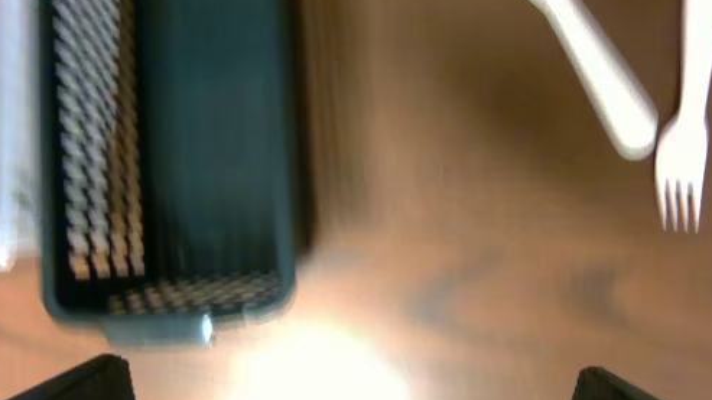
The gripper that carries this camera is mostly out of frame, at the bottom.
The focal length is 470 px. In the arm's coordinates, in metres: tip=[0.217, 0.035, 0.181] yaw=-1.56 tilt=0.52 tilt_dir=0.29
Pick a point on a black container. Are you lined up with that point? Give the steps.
Black container: pixel (171, 84)
Where the gripper would land: (400, 306)
Gap right in the picture: about -0.153 m
Gap up in the picture: about 0.146 m
Picture right, in the arm's axes = (cos(yaw), sin(yaw)) = (cos(-1.56), sin(-1.56)) = (0.011, -1.000)
Picture up, in the arm's axes = (-sin(yaw), cos(yaw)) = (1.000, 0.011)
Move = gap right * picture right + gap up * picture up = -0.153 * (0.011, -1.000) + 0.146 * (1.000, 0.011) = (0.144, 0.155) m
New position = tip + move = (0.217, 0.035) + (0.144, 0.155) = (0.361, 0.190) m
Distance to move = sqrt(0.144^2 + 0.155^2) = 0.212 m
Lined up (within 0.02 m)? 0.212 >= 0.02, so no
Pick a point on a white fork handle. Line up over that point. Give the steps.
White fork handle: pixel (701, 64)
Where the gripper would land: (400, 306)
Gap right in the picture: about 0.173 m
Gap up in the picture: about 0.141 m
Picture right, in the arm's axes = (cos(yaw), sin(yaw)) = (cos(-1.56), sin(-1.56)) = (0.011, -1.000)
Picture up, in the arm's axes = (-sin(yaw), cos(yaw)) = (1.000, 0.011)
Move = gap right * picture right + gap up * picture up = 0.173 * (0.011, -1.000) + 0.141 * (1.000, 0.011) = (0.143, -0.171) m
New position = tip + move = (0.217, 0.035) + (0.143, -0.171) = (0.360, -0.136) m
Distance to move = sqrt(0.143^2 + (-0.171)^2) = 0.223 m
Lined up before moving (within 0.02 m)? 0.223 >= 0.02, so no
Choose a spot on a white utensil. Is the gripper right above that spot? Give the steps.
White utensil: pixel (623, 106)
Where the gripper would land: (400, 306)
Gap right in the picture: about 0.130 m
Gap up in the picture: about 0.119 m
Picture right, in the arm's axes = (cos(yaw), sin(yaw)) = (cos(-1.56), sin(-1.56)) = (0.011, -1.000)
Picture up, in the arm's axes = (-sin(yaw), cos(yaw)) = (1.000, 0.011)
Move = gap right * picture right + gap up * picture up = 0.130 * (0.011, -1.000) + 0.119 * (1.000, 0.011) = (0.120, -0.129) m
New position = tip + move = (0.217, 0.035) + (0.120, -0.129) = (0.337, -0.094) m
Distance to move = sqrt(0.120^2 + (-0.129)^2) = 0.176 m
Lined up (within 0.02 m)? 0.176 >= 0.02, so no
